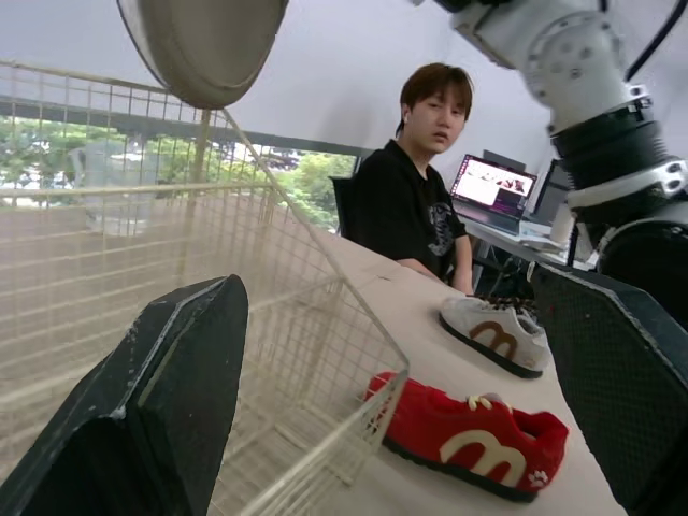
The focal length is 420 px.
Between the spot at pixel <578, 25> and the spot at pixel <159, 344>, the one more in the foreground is the spot at pixel <159, 344>.
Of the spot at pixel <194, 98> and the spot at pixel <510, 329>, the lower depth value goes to the spot at pixel <194, 98>.
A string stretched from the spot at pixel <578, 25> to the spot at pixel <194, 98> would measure 8.8 inches.
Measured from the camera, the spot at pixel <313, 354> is 11.9 inches away.
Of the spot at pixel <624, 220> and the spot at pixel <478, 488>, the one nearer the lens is the spot at pixel <624, 220>.
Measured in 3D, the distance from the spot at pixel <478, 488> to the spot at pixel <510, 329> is 8.4 inches.
